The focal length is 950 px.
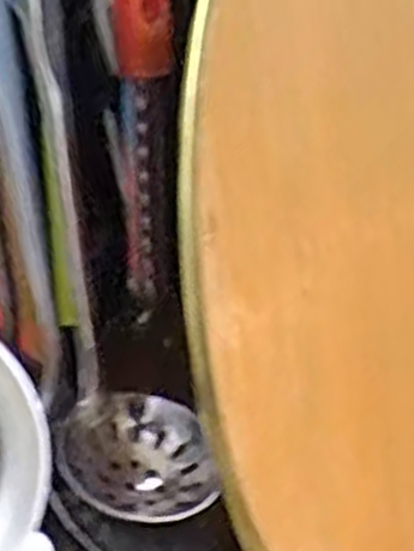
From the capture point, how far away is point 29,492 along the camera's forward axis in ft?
1.124

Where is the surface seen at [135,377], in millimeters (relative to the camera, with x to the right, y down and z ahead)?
(-37, 53, 494)

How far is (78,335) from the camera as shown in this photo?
0.419 m

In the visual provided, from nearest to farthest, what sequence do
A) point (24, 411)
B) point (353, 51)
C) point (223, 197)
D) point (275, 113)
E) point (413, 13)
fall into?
point (24, 411), point (223, 197), point (275, 113), point (353, 51), point (413, 13)

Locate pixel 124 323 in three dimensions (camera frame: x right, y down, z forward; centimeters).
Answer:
(-4.2, 2.5, 49.2)

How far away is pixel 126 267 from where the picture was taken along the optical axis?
1.594 feet

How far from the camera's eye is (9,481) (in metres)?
0.347

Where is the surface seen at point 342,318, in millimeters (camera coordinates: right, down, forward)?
(74, 23, 515)

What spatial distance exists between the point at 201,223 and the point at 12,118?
8.2cm

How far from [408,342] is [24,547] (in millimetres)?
348

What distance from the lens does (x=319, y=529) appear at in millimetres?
491

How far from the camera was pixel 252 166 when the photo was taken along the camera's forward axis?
0.427 meters

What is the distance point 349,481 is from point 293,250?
0.499 feet

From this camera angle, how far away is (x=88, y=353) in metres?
0.421

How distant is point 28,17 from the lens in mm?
384

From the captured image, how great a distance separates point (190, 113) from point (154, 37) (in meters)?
0.074

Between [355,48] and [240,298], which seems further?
[355,48]

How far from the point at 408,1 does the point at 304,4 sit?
0.560ft

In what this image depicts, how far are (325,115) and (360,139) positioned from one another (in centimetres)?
4.2

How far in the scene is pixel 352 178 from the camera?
0.514 m

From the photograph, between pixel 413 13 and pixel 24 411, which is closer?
pixel 24 411

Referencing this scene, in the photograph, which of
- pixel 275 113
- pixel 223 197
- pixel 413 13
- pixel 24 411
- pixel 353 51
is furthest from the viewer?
pixel 413 13
